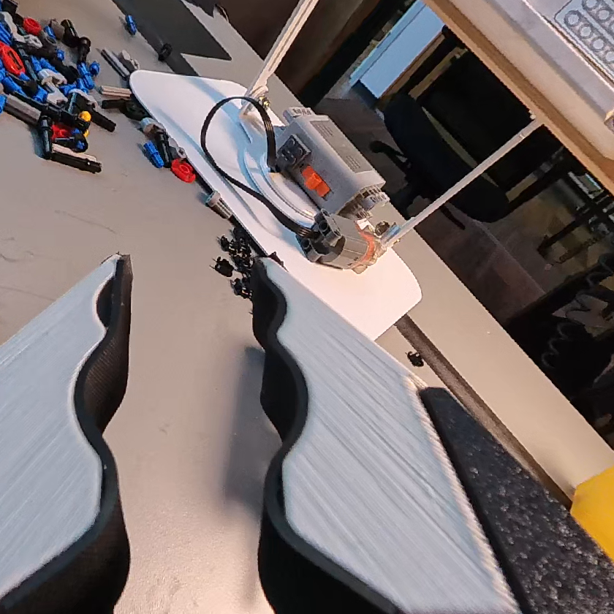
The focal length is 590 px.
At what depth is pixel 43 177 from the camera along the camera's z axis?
0.249 metres

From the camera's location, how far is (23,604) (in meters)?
0.058

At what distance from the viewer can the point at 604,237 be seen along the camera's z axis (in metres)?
4.623

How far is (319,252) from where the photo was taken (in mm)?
368

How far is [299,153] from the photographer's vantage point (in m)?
0.392

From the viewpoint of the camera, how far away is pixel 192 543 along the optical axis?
0.189m
